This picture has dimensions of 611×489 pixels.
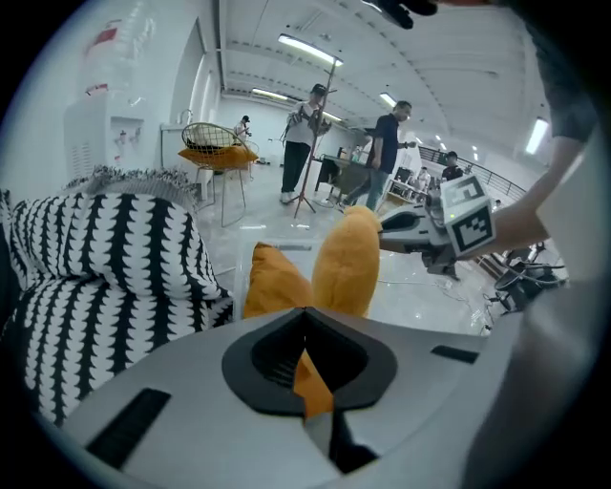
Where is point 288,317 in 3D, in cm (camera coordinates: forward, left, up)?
(9.1, 1.1, -5.3)

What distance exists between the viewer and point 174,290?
17.4cm

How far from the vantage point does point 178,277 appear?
0.172 metres

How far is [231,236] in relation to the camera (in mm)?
1094

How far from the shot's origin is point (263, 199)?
6.447 feet

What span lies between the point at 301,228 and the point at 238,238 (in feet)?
2.073

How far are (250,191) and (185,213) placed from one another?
218.3cm

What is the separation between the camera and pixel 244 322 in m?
0.079

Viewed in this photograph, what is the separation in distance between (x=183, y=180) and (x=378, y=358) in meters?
0.302

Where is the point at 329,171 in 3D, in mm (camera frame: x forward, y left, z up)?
(2729, -502, 1387)

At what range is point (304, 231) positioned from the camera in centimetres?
143.7

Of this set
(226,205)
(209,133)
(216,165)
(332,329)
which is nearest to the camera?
(332,329)

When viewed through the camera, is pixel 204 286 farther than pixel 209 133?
No

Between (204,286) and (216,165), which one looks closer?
(204,286)

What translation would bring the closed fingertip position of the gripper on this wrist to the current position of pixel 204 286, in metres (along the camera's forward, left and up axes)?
(0.091, 0.171, -0.021)

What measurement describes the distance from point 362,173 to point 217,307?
2.700m

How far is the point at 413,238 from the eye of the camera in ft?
0.565

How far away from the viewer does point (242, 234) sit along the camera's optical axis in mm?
1152

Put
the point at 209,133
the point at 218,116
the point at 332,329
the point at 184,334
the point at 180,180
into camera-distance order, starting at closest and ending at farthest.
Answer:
the point at 332,329 < the point at 184,334 < the point at 180,180 < the point at 209,133 < the point at 218,116

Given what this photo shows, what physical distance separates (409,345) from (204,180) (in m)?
1.923

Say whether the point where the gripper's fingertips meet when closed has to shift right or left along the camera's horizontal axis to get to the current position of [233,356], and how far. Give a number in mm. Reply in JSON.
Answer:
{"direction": "left", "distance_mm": 39}

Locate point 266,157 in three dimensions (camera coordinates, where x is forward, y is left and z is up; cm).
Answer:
(483.7, 141.3, 308.4)

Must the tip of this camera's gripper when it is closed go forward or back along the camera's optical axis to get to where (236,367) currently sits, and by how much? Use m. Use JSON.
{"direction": "back", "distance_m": 0.067}

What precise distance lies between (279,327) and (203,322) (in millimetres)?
196

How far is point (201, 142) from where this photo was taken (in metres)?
0.768

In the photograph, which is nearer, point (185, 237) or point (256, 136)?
point (185, 237)

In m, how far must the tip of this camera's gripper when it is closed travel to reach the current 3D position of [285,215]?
1.609
